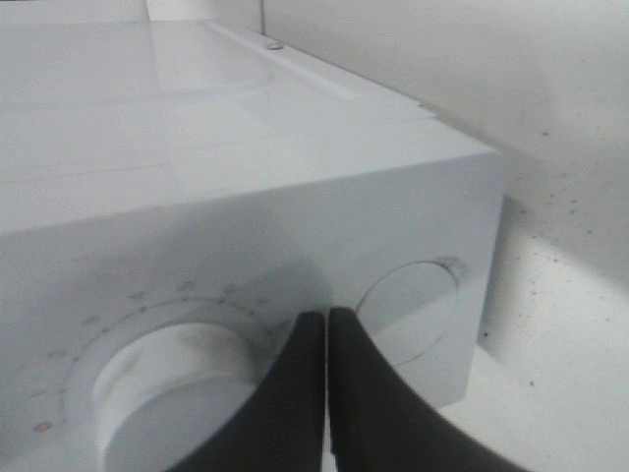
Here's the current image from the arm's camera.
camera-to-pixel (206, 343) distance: 4 in
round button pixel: (413, 306)
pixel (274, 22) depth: 13 in
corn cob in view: N
